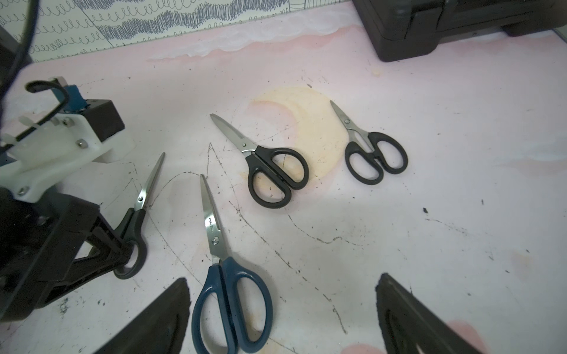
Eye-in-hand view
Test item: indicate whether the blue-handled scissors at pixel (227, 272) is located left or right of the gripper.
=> left
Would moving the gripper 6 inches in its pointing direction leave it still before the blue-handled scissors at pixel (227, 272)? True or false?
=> false
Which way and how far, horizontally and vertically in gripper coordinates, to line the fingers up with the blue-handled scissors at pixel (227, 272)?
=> 1.9 inches to the left and 2.6 inches down
